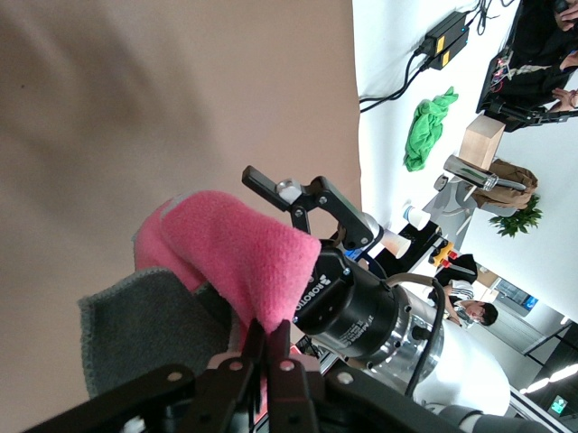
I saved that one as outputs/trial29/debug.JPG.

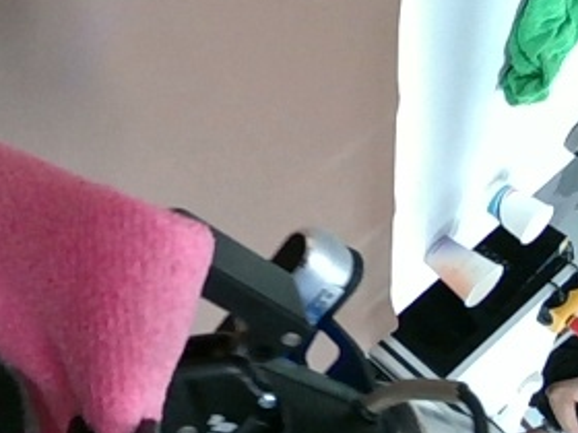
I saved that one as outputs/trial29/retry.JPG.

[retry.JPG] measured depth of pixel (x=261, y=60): 64.6 cm
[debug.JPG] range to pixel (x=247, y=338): 14.1 cm
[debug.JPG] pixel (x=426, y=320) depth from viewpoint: 29.6 cm
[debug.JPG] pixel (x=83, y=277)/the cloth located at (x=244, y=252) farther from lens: Pixel (x=83, y=277)
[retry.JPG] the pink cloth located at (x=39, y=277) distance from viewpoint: 15.9 cm
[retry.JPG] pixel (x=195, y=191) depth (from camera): 68.7 cm
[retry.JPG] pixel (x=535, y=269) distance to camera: 176.0 cm
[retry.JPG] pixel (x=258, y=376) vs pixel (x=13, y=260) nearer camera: Pixel (x=13, y=260)
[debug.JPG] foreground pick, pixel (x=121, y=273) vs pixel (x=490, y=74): Pixel (x=121, y=273)
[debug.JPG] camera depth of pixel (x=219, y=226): 17.7 cm
